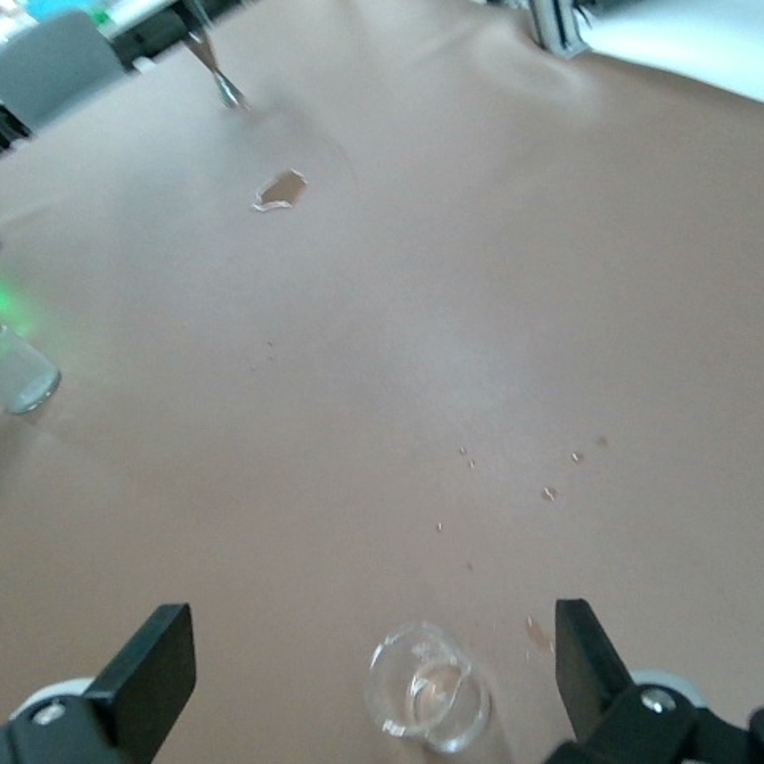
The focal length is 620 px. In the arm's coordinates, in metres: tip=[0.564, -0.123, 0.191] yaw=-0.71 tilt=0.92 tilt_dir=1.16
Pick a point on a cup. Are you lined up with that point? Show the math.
Cup: at (425, 693)
Spot straight below the gripper: (546, 763)
Gap right in the picture ≈ -0.062 m
Gap up in the picture ≈ 0.040 m
Picture right, in the arm's axes = (cos(yaw), sin(yaw)) = (cos(-0.71), sin(-0.71)) = (0.758, -0.652)
Picture up, in the arm's axes = (-sin(yaw), cos(yaw)) = (0.652, 0.758)
Move = gap right × picture right + gap up × picture up = -0.062 × (0.758, -0.652) + 0.040 × (0.652, 0.758) = (-0.021, 0.071) m
New position = tip + move = (0.564, -0.123) + (-0.021, 0.071) = (0.543, -0.052) m
Length of the move = √((-0.021)² + 0.071²) = 0.074 m
Lined up (within 0.02 m)? 0.074 ≥ 0.02, so no
